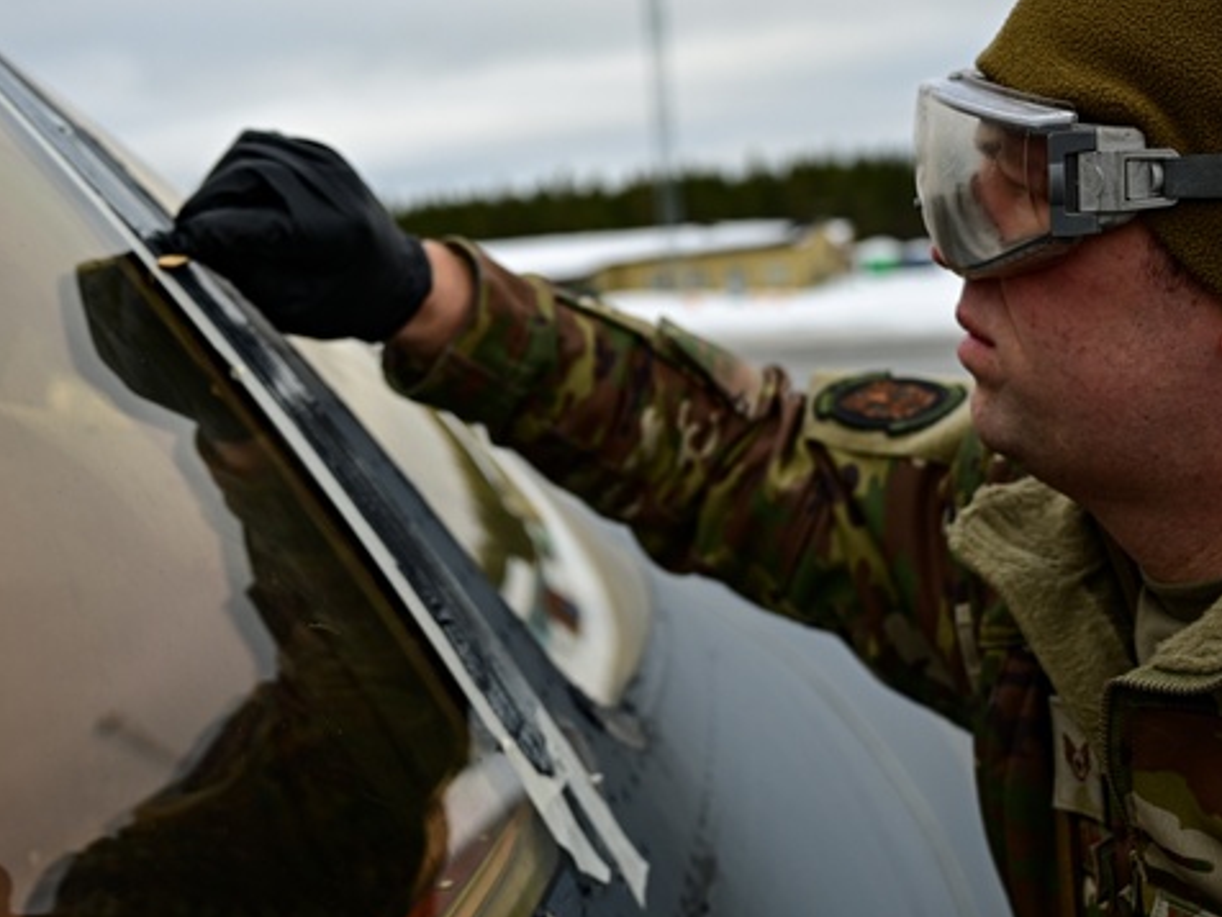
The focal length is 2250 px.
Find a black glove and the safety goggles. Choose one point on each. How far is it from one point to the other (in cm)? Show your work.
Black glove: pixel (304, 240), depth ≈ 111.3 cm
Safety goggles: pixel (1115, 178), depth ≈ 87.7 cm
Offset across the image ≈ 34.2 cm
Depth offset = 111.3 - 87.7 = 23.6 cm
Total distance = sqrt(offset across the image^2 + depth offset^2) = sqrt(34.2^2 + 23.6^2) = 41.6 cm
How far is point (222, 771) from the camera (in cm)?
80.3
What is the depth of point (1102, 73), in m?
0.874
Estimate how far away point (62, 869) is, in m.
0.729
